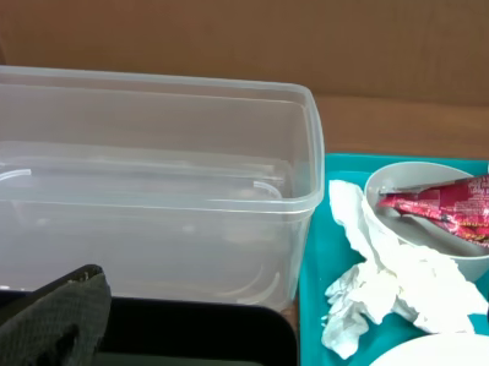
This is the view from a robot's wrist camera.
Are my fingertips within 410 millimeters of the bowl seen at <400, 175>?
Yes.
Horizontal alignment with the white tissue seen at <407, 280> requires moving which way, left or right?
Right.
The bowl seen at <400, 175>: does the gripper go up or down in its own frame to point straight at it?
Down.
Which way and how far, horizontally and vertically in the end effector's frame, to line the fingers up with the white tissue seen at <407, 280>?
7.0 centimeters to the right, then 12.1 centimeters down.
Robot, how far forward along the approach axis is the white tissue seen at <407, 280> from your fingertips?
Approximately 12.5 centimeters.
